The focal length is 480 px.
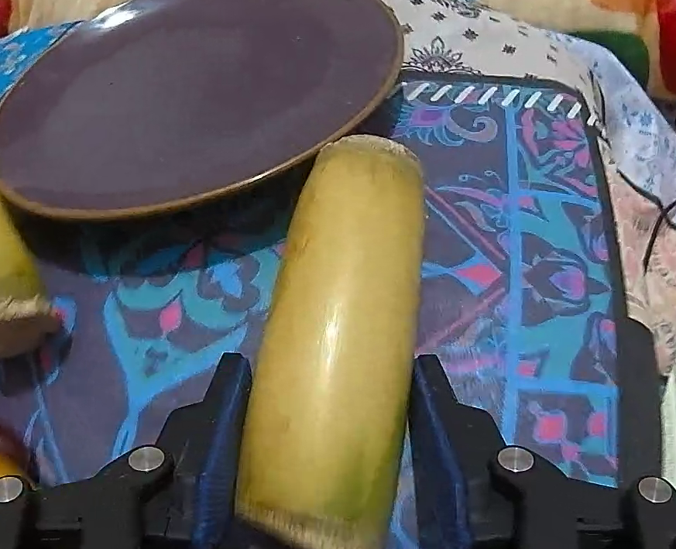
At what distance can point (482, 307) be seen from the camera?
0.137 m

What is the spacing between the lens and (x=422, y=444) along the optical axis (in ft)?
0.310

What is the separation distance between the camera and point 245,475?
0.095 metres

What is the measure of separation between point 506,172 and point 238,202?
0.097m

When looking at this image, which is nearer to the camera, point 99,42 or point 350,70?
point 350,70

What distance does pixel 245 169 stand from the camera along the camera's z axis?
5.84 inches

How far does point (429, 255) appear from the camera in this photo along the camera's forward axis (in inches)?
5.85

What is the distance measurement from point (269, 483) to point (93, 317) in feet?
0.286

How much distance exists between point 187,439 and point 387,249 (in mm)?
65

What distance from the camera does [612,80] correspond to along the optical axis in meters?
0.341

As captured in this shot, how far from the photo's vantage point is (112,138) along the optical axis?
182 millimetres

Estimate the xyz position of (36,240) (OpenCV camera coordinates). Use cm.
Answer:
(-11.7, -1.2, 16.0)

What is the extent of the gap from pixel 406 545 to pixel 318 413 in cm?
4.4

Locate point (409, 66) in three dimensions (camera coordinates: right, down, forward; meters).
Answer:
(0.033, -0.095, 0.204)

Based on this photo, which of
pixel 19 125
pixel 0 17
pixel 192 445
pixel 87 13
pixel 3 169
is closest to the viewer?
pixel 192 445

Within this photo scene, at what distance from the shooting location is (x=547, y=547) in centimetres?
5.5

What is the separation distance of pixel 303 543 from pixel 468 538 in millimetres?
40

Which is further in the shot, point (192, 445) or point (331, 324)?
point (331, 324)

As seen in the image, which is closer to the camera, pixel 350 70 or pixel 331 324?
pixel 331 324

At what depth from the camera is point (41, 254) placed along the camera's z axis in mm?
157

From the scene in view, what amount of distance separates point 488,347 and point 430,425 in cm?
4.7

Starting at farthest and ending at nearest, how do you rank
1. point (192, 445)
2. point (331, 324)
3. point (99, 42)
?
point (99, 42), point (331, 324), point (192, 445)

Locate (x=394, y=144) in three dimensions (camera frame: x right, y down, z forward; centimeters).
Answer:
(1.7, -3.9, 13.9)
